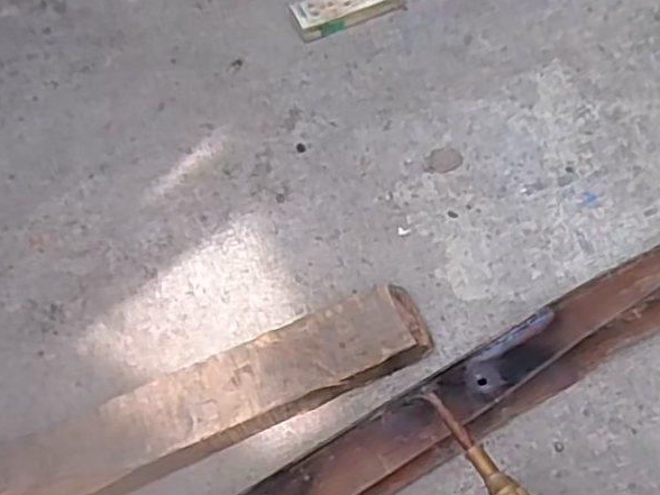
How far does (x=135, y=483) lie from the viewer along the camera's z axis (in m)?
0.603

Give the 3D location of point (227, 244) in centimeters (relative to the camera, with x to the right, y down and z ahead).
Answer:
(-10.3, -0.3, 75.0)

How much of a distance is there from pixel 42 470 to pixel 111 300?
0.181 m

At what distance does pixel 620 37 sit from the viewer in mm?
836

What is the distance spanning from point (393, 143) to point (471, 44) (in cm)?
17.4

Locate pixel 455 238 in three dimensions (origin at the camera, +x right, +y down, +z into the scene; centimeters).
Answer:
(12.4, -0.9, 71.8)

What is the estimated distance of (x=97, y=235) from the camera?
2.541 feet

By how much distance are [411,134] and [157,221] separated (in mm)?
284

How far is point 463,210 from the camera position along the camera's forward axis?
0.733m

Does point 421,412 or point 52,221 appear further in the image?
point 52,221

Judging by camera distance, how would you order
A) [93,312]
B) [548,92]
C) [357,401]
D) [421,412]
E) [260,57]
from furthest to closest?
[260,57], [548,92], [93,312], [357,401], [421,412]

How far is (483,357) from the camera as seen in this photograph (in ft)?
1.972

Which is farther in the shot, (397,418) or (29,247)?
(29,247)

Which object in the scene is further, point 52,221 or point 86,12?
point 86,12

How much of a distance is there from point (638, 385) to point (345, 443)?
26.1 centimetres

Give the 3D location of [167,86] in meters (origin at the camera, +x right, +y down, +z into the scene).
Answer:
(-0.188, -0.187, 0.876)

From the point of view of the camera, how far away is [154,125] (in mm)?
849

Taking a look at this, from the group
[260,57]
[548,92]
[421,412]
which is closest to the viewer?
[421,412]

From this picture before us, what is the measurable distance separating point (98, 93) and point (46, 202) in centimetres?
15.7

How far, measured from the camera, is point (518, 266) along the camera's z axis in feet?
2.275

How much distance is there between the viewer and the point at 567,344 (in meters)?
0.585

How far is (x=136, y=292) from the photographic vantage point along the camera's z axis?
0.733 metres

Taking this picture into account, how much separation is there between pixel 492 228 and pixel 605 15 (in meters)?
0.335
